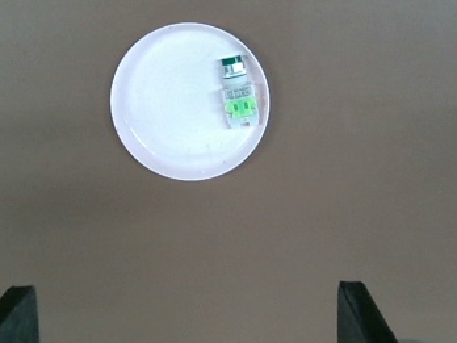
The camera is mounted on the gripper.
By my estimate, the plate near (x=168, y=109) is 60.5 centimeters from the camera.
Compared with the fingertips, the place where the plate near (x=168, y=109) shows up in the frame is higher.
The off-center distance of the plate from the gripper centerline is 5.5 centimeters left.
